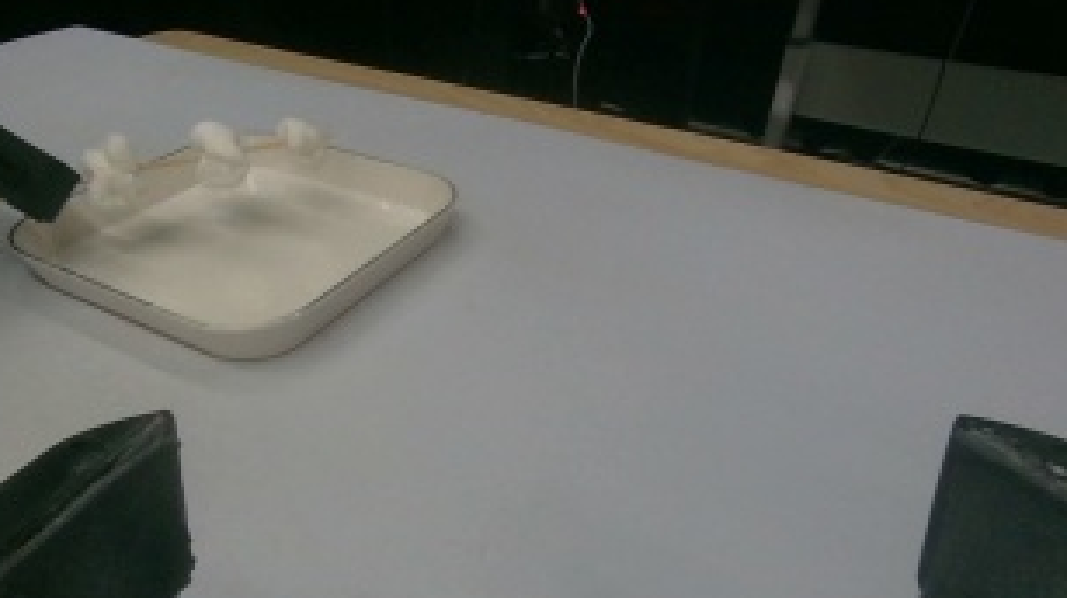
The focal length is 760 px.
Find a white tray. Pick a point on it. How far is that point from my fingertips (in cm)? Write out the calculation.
Where the fingertips would meet: at (534, 443), depth ≈ 11.2 cm
White tray: at (234, 269), depth ≈ 32.2 cm
Forward = object depth - fingertip depth = 32.2 - 11.2 = 21.0 cm
Right of the fingertips ≈ -11.1 cm
Down from the fingertips ≈ -6.2 cm
Straight-line distance = sqrt(forward^2 + right^2 + down^2) = sqrt(21.0^2 + (-11.1)^2 + (-6.2)^2) = 24.5 cm
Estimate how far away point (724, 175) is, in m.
0.407
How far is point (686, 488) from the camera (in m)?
0.227
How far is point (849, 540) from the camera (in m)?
0.212
